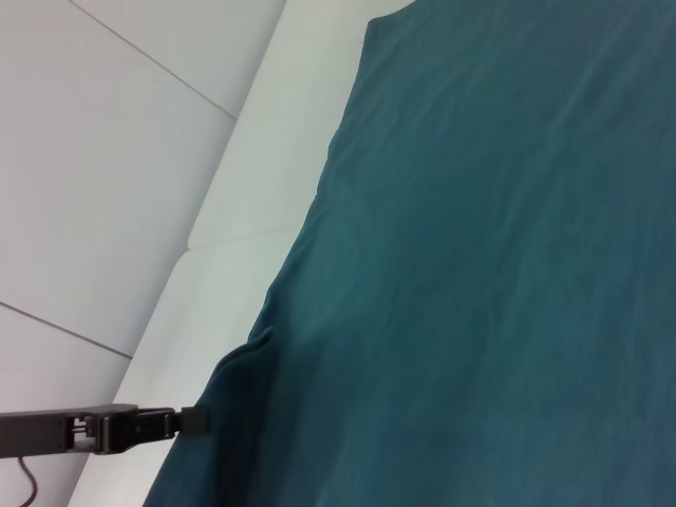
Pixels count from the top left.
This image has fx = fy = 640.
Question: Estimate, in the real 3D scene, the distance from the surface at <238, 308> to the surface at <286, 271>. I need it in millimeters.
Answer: 85 millimeters.

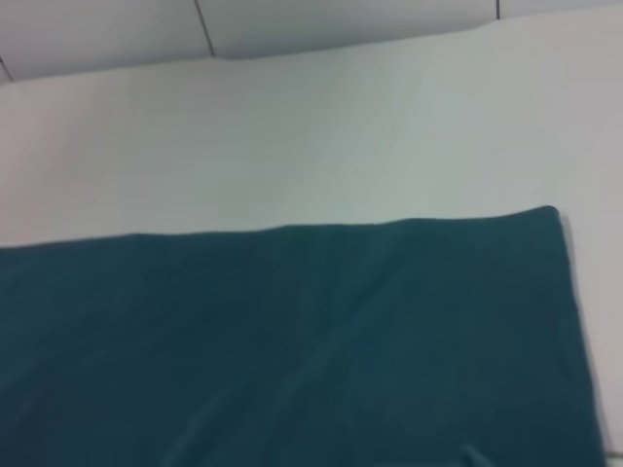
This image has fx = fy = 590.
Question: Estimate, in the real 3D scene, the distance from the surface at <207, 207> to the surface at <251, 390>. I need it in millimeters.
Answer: 227 millimeters.

